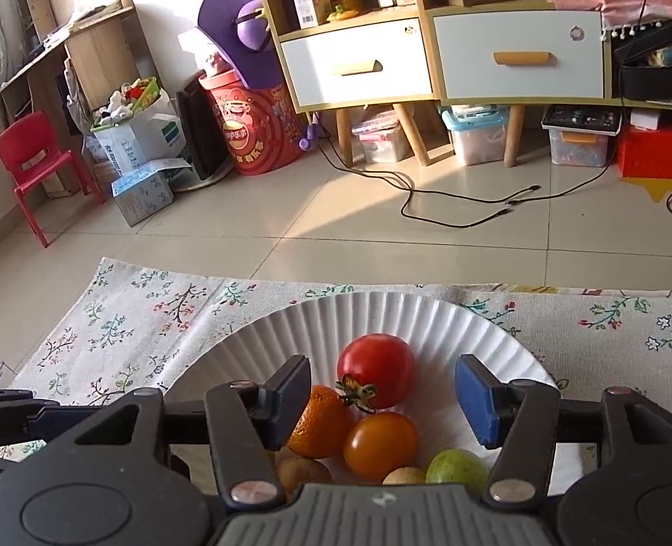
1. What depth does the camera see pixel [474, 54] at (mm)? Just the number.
801
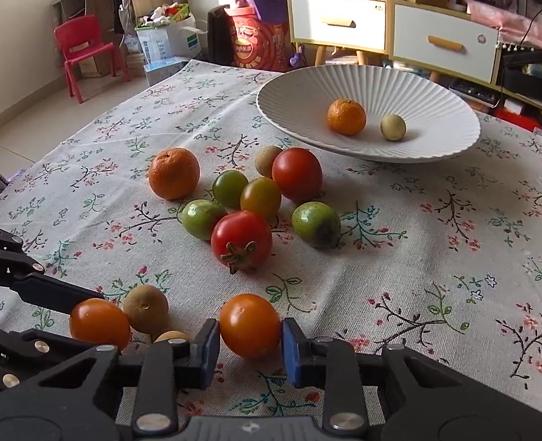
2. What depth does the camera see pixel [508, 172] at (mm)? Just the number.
252
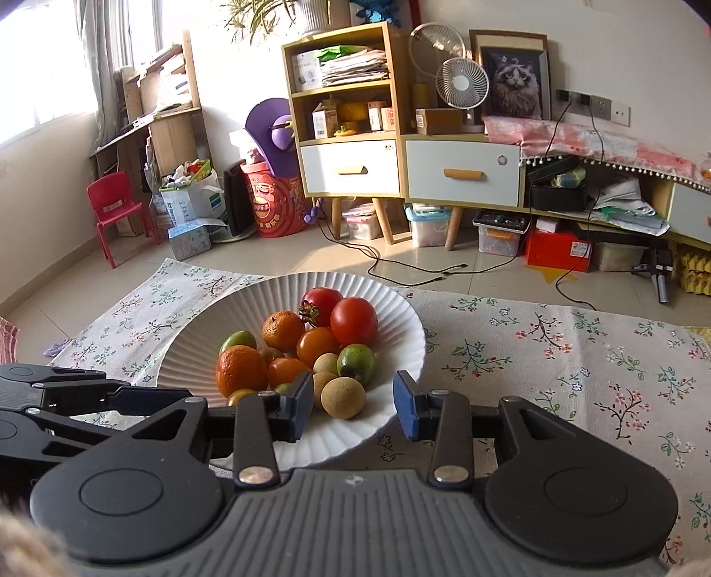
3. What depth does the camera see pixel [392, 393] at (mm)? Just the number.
195
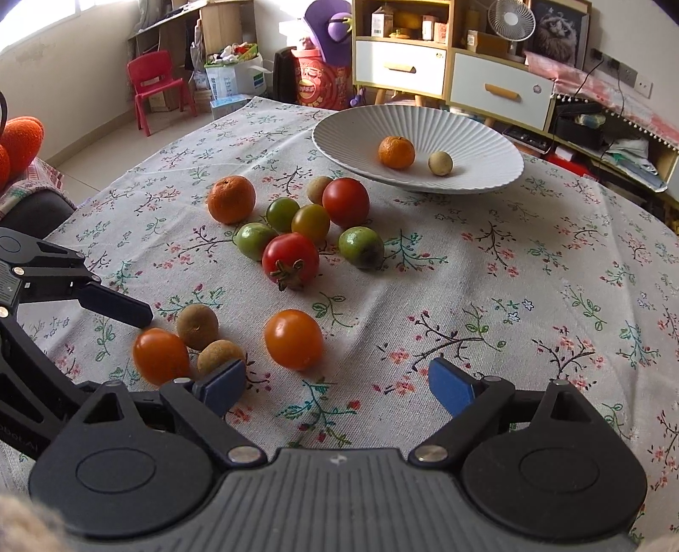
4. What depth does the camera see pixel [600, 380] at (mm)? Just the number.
138
